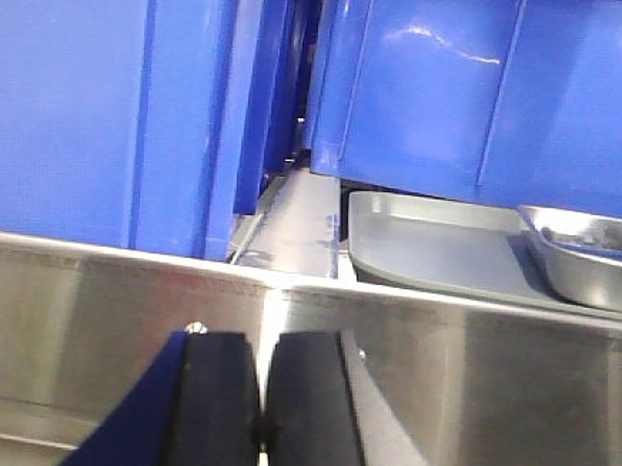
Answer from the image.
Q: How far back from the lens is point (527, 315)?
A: 24.3 centimeters
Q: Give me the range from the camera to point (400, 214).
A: 50.4 centimeters
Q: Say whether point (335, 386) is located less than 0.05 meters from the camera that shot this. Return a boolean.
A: false
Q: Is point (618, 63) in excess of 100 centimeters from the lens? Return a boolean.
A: false
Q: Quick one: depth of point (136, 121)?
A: 25.8 centimeters
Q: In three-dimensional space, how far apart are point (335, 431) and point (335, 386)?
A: 0.9 centimeters
